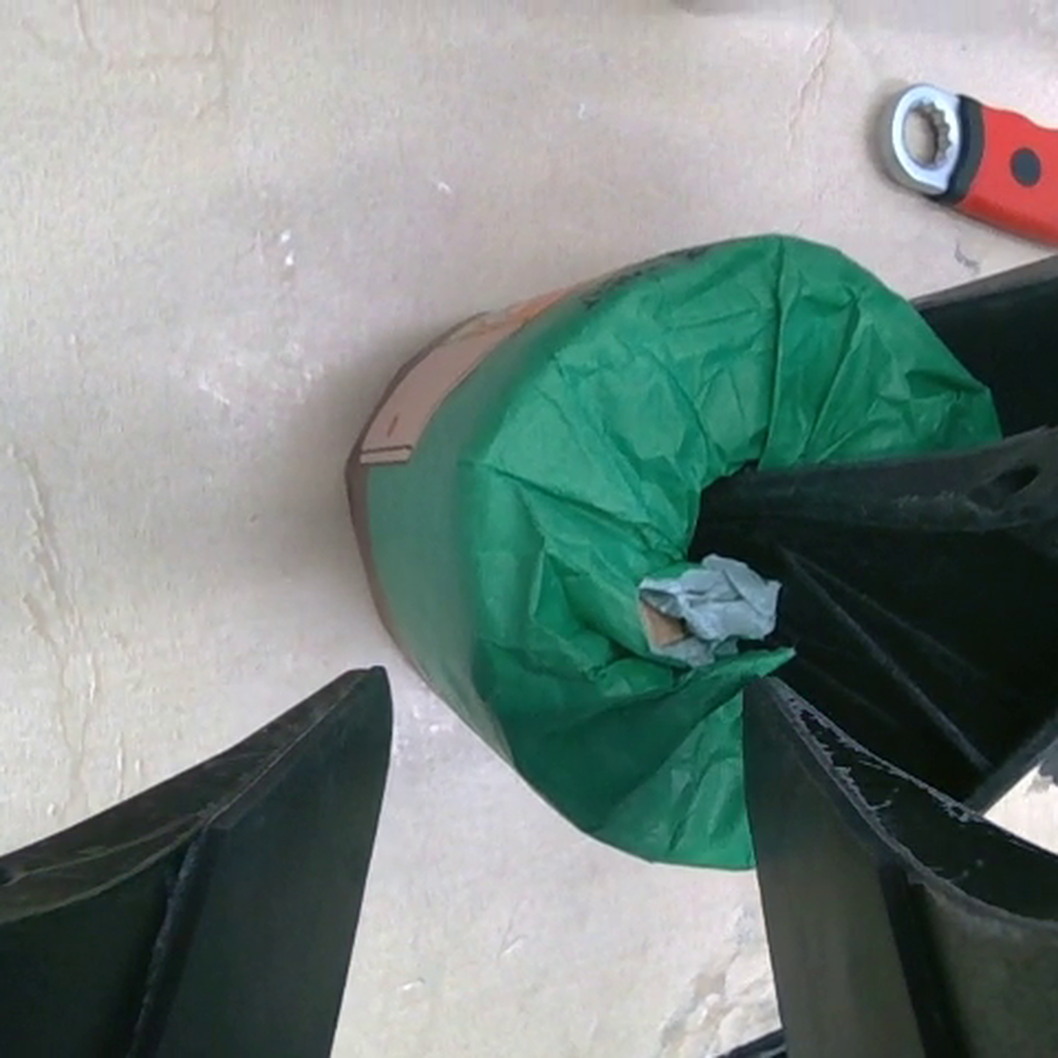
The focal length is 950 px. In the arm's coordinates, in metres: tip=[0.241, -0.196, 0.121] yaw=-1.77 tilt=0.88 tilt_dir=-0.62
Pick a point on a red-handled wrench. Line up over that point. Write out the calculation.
Red-handled wrench: pixel (1010, 170)
Going straight down, the gripper lands at: (564, 690)
Gap right in the picture: about 0.199 m
Gap up in the picture: about 0.135 m
Picture right, in the arm's axes = (cos(yaw), sin(yaw)) = (cos(-1.77), sin(-1.77)) = (-0.198, -0.980)
Picture up, in the arm's axes = (-sin(yaw), cos(yaw)) = (0.980, -0.198)
Move = gap right * picture right + gap up * picture up = 0.199 * (-0.198, -0.980) + 0.135 * (0.980, -0.198) = (0.093, -0.222) m
New position = tip + move = (0.241, -0.196) + (0.093, -0.222) = (0.334, -0.418) m
Distance to move = sqrt(0.093^2 + (-0.222)^2) = 0.241 m
Already lined up (within 0.02 m)? 0.241 >= 0.02, so no
